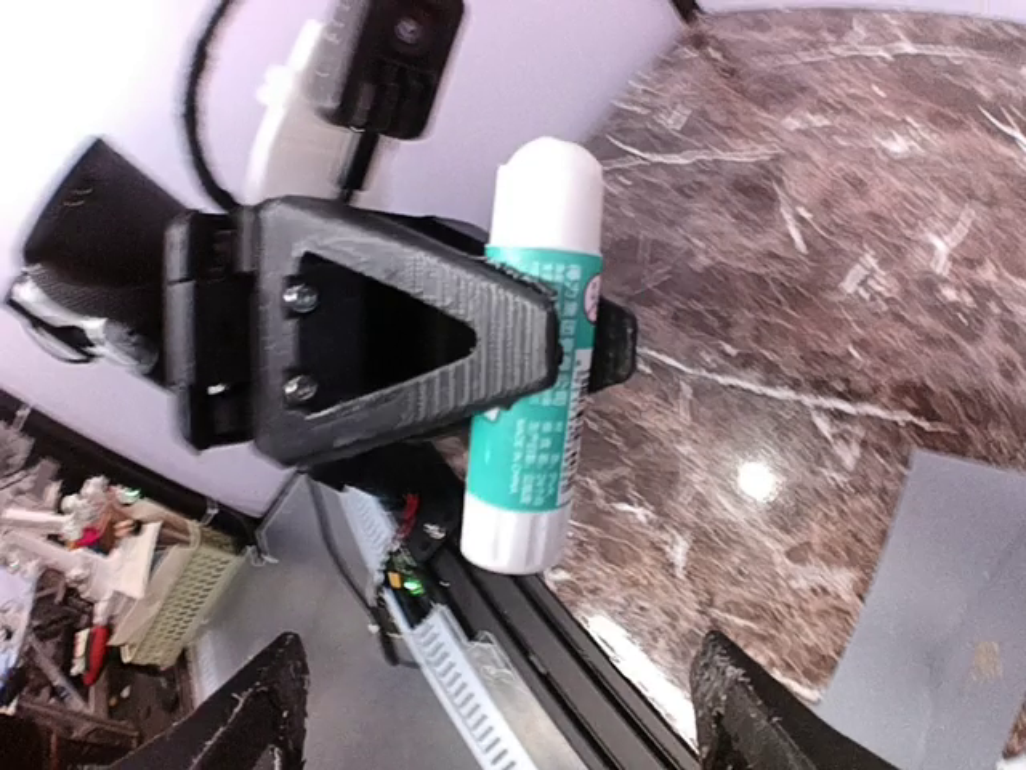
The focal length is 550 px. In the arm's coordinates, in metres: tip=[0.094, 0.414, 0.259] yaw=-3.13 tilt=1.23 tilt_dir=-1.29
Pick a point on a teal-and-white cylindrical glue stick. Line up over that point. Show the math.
Teal-and-white cylindrical glue stick: pixel (547, 220)
Spot straight below the gripper: (774, 704)
Offset right in the picture ≈ 0.038 m (measured parallel to the ground, though from here the point appears left of the landing spot)
Offset up in the picture ≈ 0.066 m
Picture right, in the arm's axes = (cos(yaw), sin(yaw)) = (cos(-3.13), sin(-3.13)) = (-1.000, -0.012)
Picture up, in the arm's axes = (-sin(yaw), cos(yaw)) = (0.012, -1.000)
Move = offset right × picture right + offset up × picture up = 0.038 × (-1.000, -0.012) + 0.066 × (0.012, -1.000) = (-0.037, -0.066) m
Target = tip + move = (0.094, 0.414) + (-0.037, -0.066) = (0.057, 0.348) m
Distance to move = √((-0.037)² + (-0.066)²) = 0.076 m
Lined up before the move (within 0.02 m)? 0.076 ≥ 0.02, so no
